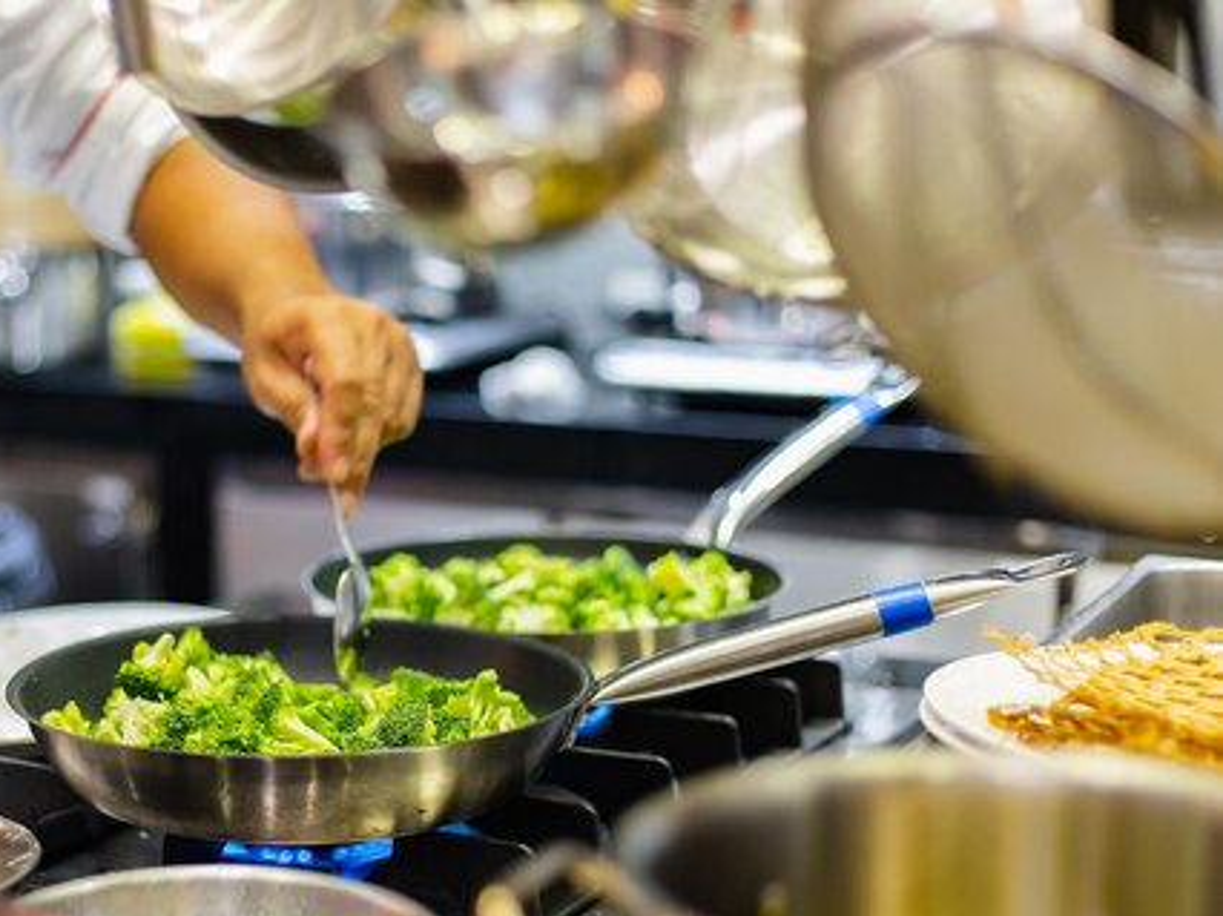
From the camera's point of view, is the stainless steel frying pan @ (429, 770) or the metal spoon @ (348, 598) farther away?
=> The metal spoon.
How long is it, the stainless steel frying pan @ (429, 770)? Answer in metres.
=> 0.46 metres.
